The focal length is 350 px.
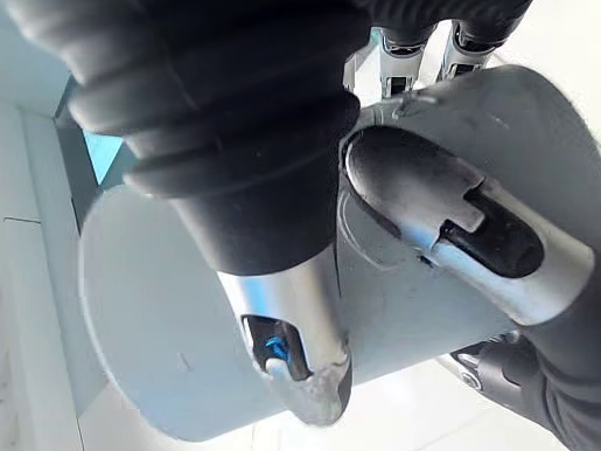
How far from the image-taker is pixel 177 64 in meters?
0.048

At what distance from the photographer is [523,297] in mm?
76

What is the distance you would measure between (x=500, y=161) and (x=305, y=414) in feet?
0.266

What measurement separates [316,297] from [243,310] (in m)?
0.015

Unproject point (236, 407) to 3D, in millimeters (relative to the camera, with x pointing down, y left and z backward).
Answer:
(50, 17, -93)

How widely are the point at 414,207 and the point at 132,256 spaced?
0.069 metres

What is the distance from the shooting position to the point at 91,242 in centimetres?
9.6

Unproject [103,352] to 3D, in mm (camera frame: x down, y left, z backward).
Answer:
(33, 50, -91)

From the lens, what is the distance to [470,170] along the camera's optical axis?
0.258 ft

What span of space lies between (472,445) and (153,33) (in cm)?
87.4

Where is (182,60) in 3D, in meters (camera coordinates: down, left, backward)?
(-0.021, 0.015, -0.048)

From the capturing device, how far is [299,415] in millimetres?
80

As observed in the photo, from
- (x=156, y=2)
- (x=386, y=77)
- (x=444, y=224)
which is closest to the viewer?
(x=156, y=2)

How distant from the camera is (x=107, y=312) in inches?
3.51

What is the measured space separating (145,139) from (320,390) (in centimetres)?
6.0

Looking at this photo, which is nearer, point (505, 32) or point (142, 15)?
point (142, 15)

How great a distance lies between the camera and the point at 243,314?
0.070 m

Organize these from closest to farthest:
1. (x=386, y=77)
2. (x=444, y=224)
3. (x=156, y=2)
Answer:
(x=156, y=2), (x=444, y=224), (x=386, y=77)

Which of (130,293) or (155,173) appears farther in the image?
(130,293)

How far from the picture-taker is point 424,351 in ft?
0.328

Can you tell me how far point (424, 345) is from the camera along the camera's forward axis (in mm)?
98

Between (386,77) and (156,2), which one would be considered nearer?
(156,2)

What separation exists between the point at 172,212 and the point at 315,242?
4.6cm
